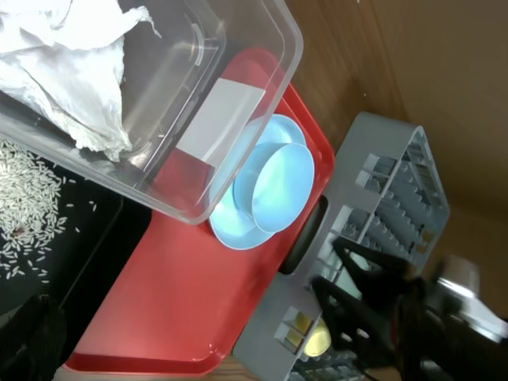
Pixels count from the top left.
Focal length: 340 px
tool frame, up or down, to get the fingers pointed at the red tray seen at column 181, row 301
down

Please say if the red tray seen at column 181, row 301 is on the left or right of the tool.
left

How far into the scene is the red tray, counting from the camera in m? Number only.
0.448

